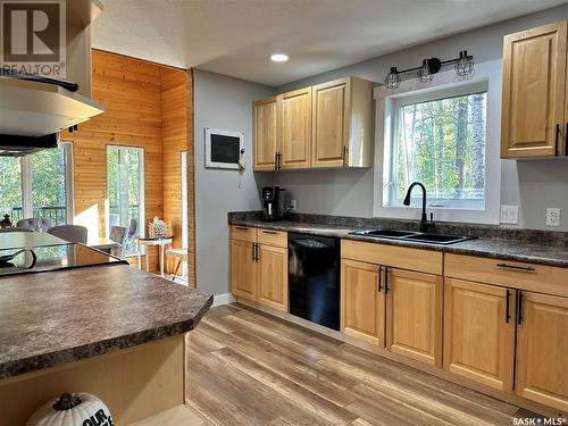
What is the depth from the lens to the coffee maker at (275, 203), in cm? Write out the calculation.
Edge pixels: (275, 186), (275, 220)
Physical size across the line of sight ≈ 37.2 cm
Size in pixels = 220 − 186 = 34 px
Focal length ≈ 390 px
Distance from the camera = focal length × physical size / size in pixels = 390 × 37.2 / 34 = 426.7 cm
